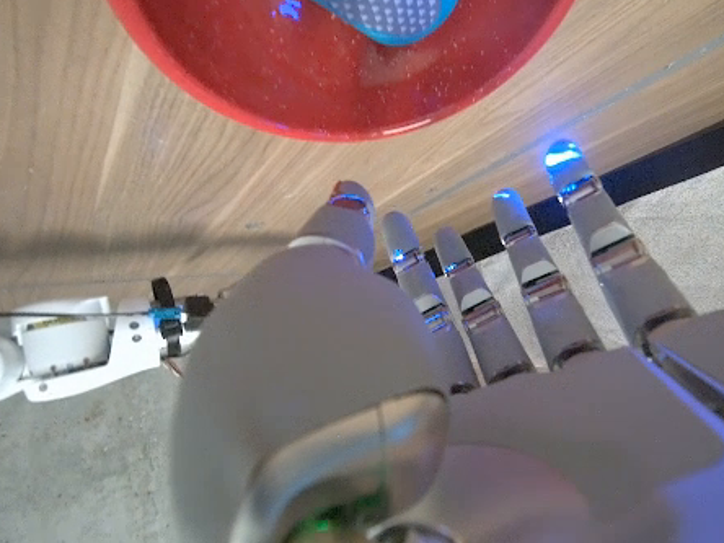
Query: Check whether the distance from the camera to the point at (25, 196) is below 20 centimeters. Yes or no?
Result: no
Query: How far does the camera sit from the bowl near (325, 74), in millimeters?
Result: 200 millimeters.
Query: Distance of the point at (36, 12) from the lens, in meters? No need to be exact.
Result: About 0.19 meters from the camera.
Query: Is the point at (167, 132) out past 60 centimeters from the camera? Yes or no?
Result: no
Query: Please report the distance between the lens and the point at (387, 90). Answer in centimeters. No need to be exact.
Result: Roughly 21 centimeters from the viewpoint.
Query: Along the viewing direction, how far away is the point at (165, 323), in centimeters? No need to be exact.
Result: The point at (165, 323) sits about 41 centimeters away.
